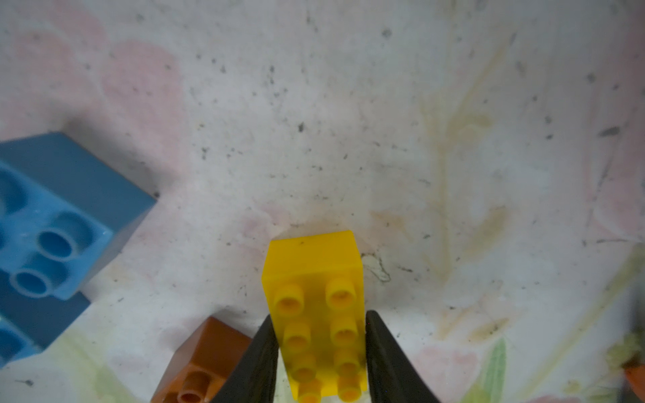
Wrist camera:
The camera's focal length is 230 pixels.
Need depth of the long yellow brick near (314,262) from the camera. 74 mm.
The long yellow brick: how far above or below the gripper axis, as the wrist camera sees it? Up by 37 mm.
How far must I translate sideways so my jaws align with the long yellow brick? Left by 2 mm.
